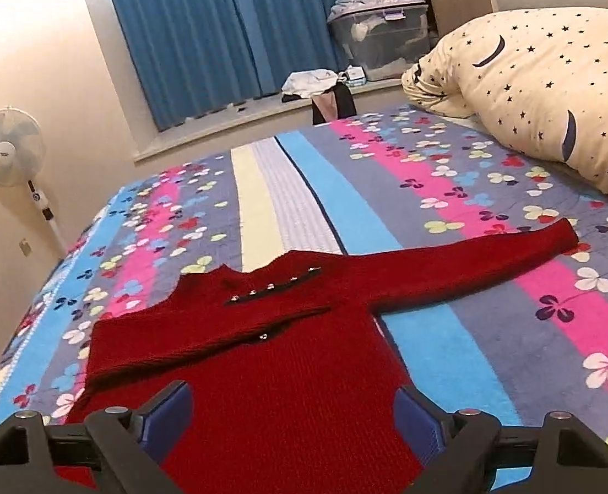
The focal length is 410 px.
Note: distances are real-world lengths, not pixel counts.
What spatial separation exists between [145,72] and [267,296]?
8.143ft

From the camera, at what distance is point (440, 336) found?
1.704 ft

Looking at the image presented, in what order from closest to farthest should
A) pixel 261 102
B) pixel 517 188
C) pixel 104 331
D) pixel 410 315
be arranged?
pixel 410 315 → pixel 104 331 → pixel 517 188 → pixel 261 102

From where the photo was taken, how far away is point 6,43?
1654mm

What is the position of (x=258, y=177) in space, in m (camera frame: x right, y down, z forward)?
(-0.146, -0.226, 1.323)

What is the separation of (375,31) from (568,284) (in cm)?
201.0

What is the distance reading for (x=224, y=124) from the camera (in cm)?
219.6

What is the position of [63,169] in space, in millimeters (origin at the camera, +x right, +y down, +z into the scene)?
(-1363, -477, 2044)

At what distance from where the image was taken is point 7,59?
1689 millimetres

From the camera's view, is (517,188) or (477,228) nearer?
(477,228)

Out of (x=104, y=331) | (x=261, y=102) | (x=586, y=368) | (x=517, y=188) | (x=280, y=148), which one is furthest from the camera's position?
(x=261, y=102)

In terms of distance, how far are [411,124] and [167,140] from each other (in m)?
1.446

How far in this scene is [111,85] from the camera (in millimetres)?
1939

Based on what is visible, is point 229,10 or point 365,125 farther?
point 229,10

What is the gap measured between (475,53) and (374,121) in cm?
55.8

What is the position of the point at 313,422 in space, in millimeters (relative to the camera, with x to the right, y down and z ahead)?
(12, 196, 435)

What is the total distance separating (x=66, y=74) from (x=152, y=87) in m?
0.790

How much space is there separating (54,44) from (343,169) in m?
1.794

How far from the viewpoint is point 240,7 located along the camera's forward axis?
2407 millimetres

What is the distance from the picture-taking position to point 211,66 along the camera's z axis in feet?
8.424

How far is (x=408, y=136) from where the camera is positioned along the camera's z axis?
4.509 feet

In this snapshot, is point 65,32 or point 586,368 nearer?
point 586,368

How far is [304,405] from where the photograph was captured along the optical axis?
0.461m
